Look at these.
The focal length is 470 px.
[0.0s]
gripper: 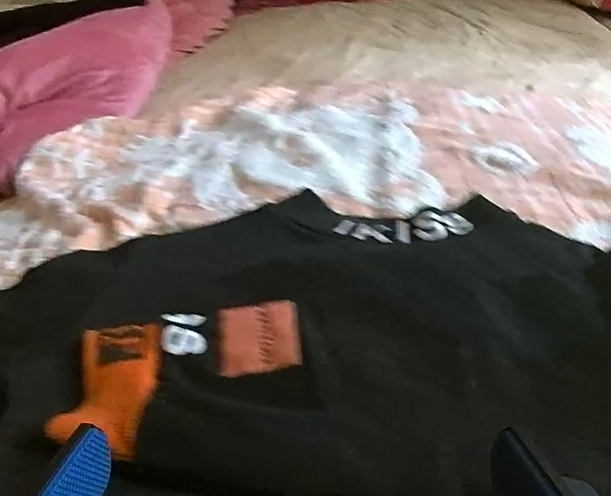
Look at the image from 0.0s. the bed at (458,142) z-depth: 18 in
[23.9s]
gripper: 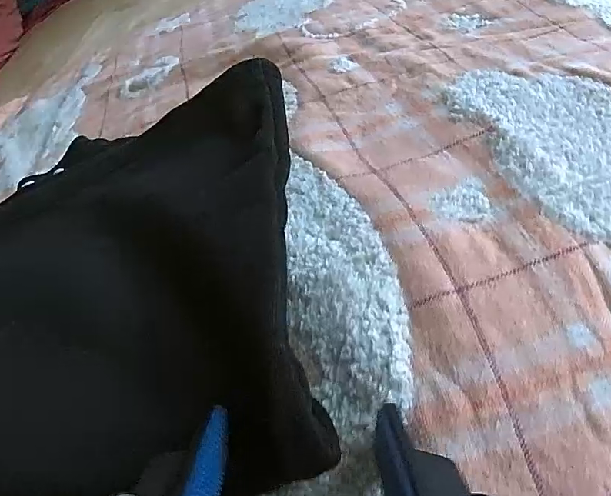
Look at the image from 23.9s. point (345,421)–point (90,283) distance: 4 in
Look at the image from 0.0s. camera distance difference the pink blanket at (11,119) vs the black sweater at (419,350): 13 in
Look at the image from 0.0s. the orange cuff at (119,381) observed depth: 9 in
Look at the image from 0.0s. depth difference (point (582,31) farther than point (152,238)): 23 in
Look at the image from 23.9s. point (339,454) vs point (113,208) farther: point (113,208)
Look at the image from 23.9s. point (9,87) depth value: 30 in
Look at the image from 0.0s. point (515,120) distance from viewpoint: 20 in
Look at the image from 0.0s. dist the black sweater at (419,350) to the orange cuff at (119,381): 6 in
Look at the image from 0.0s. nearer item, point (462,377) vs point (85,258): point (462,377)
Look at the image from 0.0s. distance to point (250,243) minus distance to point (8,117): -10 in
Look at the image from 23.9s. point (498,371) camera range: 5 in
